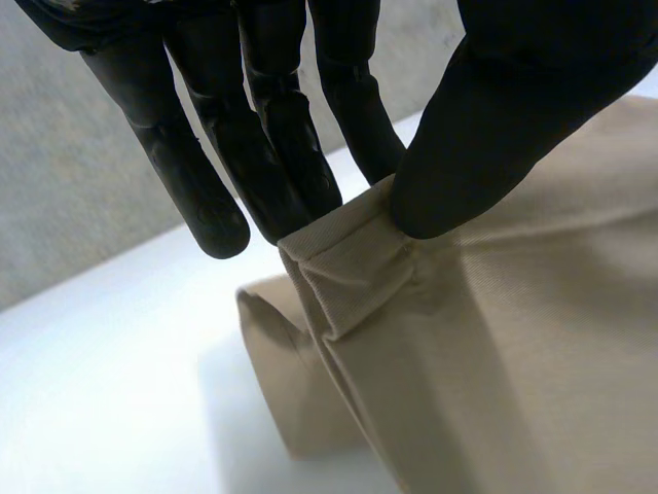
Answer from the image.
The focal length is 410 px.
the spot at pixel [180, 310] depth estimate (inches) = 18.7
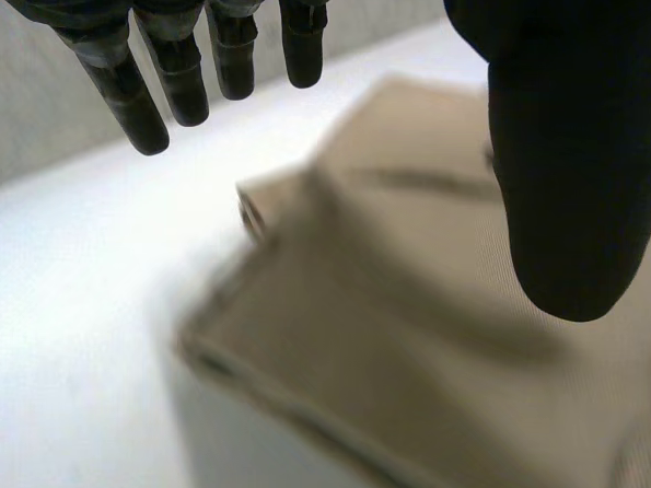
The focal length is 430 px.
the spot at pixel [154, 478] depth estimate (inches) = 10.2
